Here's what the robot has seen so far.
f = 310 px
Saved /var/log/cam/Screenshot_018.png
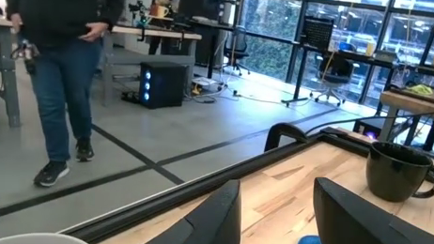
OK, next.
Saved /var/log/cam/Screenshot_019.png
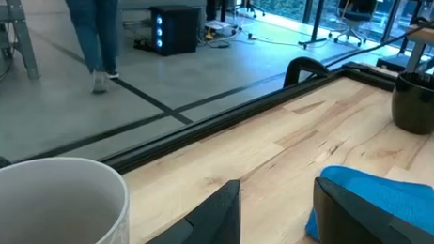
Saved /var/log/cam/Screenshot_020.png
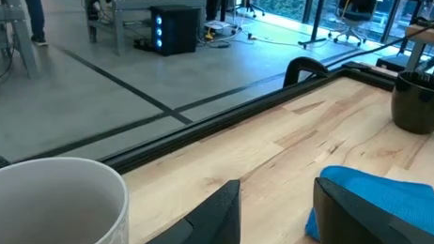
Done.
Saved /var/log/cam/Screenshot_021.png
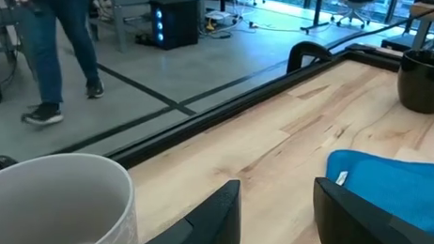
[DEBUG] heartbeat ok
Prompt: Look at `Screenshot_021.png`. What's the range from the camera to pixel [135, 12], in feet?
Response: 13.0

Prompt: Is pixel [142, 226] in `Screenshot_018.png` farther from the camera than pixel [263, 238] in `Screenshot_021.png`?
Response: Yes

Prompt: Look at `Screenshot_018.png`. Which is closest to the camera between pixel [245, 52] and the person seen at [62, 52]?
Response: person seen at [62, 52]

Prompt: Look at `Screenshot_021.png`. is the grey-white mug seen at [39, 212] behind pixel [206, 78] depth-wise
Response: No

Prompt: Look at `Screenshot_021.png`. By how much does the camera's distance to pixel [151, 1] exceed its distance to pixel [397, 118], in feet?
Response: 9.9

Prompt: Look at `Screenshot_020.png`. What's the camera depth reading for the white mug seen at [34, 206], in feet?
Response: 0.8

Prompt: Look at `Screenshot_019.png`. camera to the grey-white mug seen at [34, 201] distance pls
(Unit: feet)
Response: 0.8

